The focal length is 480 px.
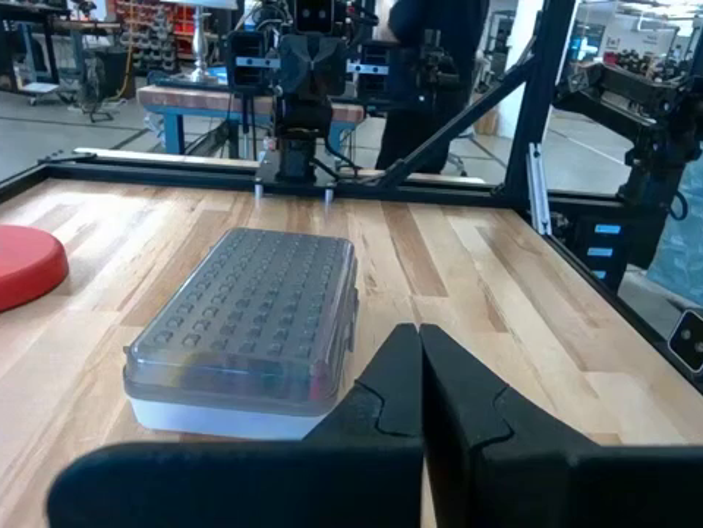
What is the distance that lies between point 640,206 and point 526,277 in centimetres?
40.0

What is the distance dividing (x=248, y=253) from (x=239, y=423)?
0.15 meters

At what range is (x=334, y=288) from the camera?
0.37 metres

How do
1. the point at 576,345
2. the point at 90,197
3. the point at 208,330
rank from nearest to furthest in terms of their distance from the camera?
the point at 208,330 < the point at 576,345 < the point at 90,197

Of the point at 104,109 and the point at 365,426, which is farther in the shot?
the point at 104,109

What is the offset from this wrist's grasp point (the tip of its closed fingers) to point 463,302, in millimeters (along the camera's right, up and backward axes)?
(100, -20, -379)

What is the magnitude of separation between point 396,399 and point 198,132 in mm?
2368

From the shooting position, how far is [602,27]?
12.802ft

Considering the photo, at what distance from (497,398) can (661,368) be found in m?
0.43

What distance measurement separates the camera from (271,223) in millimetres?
647

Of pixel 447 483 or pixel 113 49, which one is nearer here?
pixel 447 483

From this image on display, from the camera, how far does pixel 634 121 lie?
73.6 cm

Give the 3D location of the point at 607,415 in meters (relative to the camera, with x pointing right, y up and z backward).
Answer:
(0.194, -0.115, -0.345)

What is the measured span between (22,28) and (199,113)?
428.2 centimetres

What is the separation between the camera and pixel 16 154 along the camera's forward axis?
11.035ft

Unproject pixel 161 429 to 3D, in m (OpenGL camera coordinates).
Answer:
(-0.122, -0.107, -0.313)

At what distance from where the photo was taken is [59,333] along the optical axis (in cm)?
38.9

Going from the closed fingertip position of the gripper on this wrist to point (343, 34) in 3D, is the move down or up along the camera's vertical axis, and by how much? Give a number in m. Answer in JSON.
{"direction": "up", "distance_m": 0.294}

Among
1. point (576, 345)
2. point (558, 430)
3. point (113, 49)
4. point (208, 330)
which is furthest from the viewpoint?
point (113, 49)

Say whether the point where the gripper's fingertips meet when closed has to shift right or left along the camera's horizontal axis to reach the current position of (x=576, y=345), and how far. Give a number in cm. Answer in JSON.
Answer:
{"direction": "right", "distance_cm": 19.3}

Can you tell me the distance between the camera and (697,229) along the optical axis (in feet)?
6.82

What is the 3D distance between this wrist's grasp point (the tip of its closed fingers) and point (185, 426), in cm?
25.0

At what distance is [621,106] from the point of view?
784 mm

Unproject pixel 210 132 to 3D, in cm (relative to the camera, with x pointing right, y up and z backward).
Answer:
(-62.5, 58.3, -215.6)

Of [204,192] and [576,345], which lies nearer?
[576,345]

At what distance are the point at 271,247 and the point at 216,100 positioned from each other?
1.45 m

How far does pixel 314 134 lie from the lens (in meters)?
0.72
